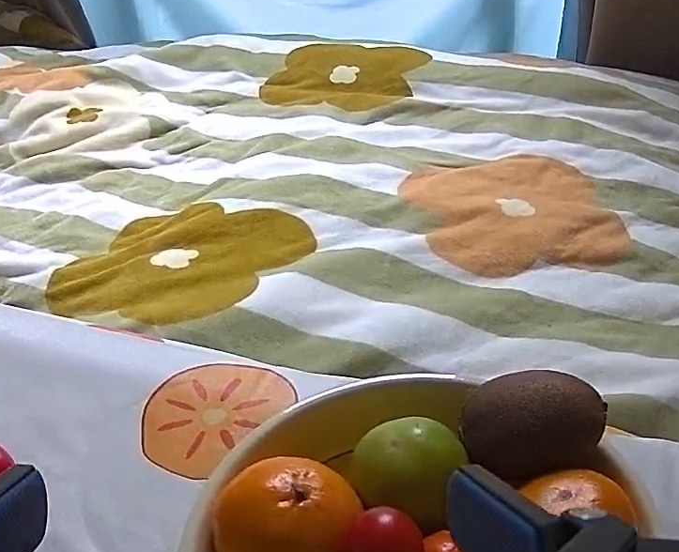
How far does the camera sit from the kiwi at (533, 424)? I need it in cm. Round it. Don't use digits.
Twenty-eight centimetres
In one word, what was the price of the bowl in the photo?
Unknown
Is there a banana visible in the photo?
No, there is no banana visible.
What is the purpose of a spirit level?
Checking whether a surface is level
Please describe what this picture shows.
The picture shows a bowl of assorted fruit in front of a striped fabric with a floral pattern, with parts of a dark gripper visible at the lower edge.
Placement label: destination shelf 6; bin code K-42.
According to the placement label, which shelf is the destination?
The destination is shelf 6.
